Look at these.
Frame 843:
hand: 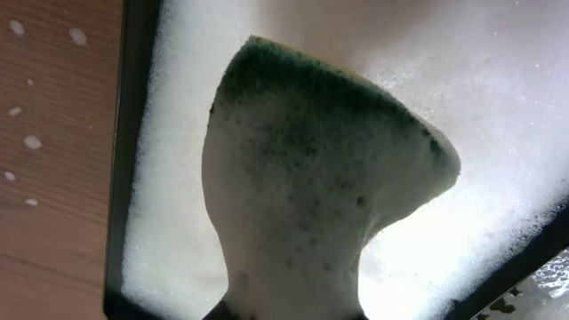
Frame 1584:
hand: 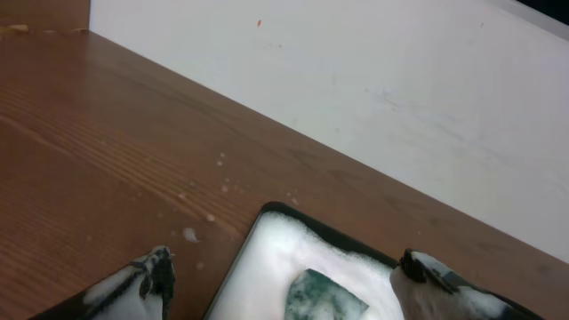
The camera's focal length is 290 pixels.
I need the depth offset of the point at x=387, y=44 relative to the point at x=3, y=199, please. 26.1 cm
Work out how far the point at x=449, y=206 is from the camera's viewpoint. 61.5 cm
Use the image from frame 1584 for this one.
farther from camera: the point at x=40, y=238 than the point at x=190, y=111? no
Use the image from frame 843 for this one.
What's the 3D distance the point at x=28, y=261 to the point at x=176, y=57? 23.1 cm
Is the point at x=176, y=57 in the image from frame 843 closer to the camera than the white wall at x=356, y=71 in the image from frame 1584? yes
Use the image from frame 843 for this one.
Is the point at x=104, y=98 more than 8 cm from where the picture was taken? yes
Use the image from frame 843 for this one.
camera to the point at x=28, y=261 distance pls 23.3 cm
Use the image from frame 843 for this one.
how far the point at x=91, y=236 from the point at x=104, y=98 11.4 cm
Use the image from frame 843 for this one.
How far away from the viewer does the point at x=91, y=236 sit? 21.0 cm
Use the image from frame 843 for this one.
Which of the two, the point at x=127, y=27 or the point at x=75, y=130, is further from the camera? the point at x=75, y=130
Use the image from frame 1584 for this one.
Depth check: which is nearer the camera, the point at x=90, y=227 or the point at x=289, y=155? the point at x=90, y=227
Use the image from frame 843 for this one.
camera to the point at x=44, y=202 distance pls 19.8 cm
